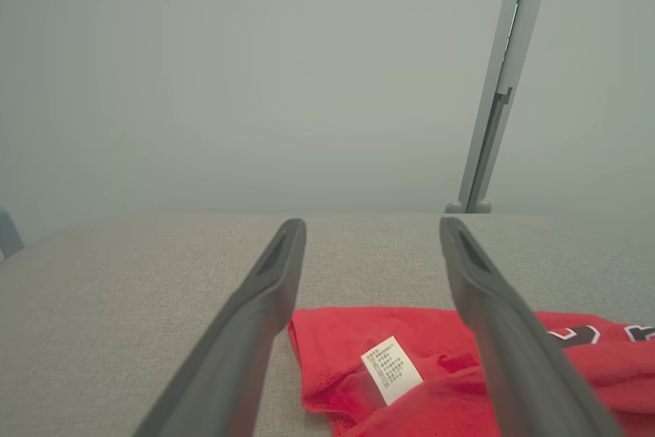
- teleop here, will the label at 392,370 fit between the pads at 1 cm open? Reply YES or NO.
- NO.
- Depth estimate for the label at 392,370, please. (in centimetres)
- 20.0 cm.
